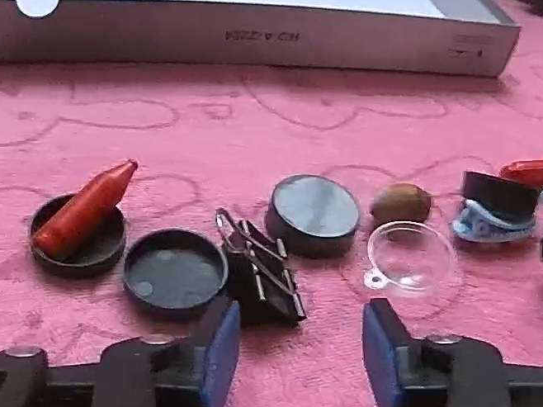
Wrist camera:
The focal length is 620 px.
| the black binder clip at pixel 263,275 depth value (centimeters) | 18.9 |
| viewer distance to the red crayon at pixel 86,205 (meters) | 0.194 |
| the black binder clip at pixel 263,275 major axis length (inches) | 1.4 |
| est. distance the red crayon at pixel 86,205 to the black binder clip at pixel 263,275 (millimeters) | 63 |
